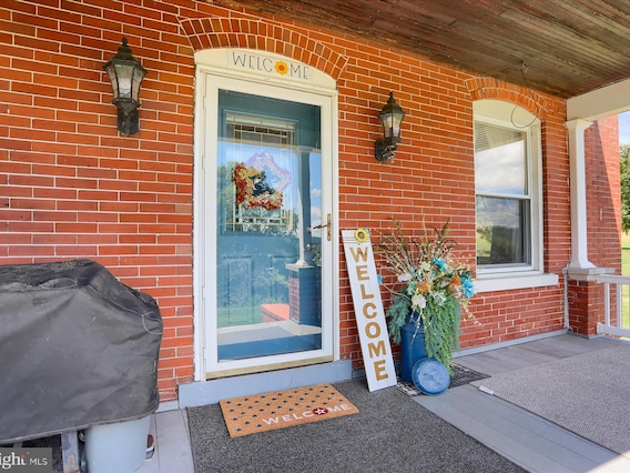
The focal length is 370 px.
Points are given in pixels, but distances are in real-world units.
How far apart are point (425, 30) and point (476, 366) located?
3.01 metres

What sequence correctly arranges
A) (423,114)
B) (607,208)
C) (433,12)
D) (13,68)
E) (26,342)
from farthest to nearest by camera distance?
1. (607,208)
2. (423,114)
3. (433,12)
4. (13,68)
5. (26,342)

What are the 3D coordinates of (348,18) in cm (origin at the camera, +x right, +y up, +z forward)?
(27, 172, 289)

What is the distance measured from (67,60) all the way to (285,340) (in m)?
2.45

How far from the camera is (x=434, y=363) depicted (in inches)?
109

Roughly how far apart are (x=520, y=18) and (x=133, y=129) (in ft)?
9.98

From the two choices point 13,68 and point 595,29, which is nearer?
point 13,68

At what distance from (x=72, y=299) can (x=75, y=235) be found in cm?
89

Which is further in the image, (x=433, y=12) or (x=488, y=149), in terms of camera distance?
(x=488, y=149)

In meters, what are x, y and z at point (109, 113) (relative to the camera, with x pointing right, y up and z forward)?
(-1.34, 0.80, 2.45)

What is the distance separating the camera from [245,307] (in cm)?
292

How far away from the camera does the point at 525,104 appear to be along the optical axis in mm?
4170

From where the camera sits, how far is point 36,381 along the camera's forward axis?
159 cm

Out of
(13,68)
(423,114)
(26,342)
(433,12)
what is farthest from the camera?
(423,114)

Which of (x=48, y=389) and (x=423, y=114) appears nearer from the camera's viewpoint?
(x=48, y=389)

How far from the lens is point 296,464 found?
1927 millimetres

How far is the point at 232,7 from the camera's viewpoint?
2.75m

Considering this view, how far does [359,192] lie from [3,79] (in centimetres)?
248

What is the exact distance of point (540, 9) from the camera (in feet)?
8.99

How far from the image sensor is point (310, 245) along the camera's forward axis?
123 inches

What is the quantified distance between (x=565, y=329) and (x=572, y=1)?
364 centimetres

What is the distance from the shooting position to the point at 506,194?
13.9ft

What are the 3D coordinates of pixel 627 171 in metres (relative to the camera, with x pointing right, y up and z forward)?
(8.06, 1.67, 9.11)
